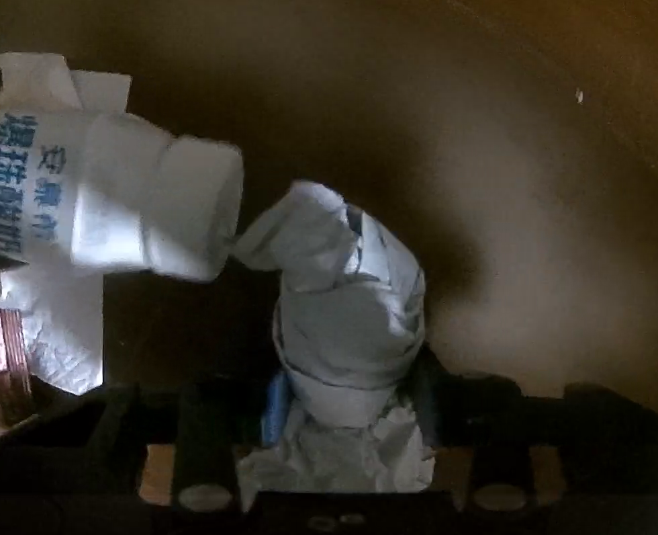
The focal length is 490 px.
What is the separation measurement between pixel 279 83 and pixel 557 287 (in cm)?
12.0

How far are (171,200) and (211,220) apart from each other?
0.011m

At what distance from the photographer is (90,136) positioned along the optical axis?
0.115 metres

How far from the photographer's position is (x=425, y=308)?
172 millimetres

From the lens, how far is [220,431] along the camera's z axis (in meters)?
0.076

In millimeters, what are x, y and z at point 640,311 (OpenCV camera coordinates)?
(120, 19, 166)

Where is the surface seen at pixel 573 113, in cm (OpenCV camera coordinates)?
(8.4, -5.2, 15.0)

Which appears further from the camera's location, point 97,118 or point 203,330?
point 203,330

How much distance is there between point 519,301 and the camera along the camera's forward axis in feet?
0.553

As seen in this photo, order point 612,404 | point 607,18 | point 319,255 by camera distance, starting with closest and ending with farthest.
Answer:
point 612,404, point 319,255, point 607,18

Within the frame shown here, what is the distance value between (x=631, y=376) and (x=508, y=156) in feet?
0.345

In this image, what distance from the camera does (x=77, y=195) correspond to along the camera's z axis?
0.115 meters

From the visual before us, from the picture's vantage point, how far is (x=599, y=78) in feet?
0.478

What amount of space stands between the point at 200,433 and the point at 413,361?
6.0 centimetres

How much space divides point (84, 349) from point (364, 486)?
0.408ft

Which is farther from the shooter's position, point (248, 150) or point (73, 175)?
point (248, 150)

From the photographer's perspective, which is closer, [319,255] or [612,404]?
[612,404]

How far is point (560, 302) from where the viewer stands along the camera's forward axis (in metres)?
0.168

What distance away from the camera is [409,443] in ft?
0.435

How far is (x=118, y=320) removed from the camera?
7.12 inches

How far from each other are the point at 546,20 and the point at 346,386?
0.134 metres

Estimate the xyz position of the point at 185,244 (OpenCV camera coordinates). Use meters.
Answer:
(-0.035, -0.005, 0.120)

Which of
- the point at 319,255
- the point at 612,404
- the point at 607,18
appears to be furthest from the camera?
the point at 607,18
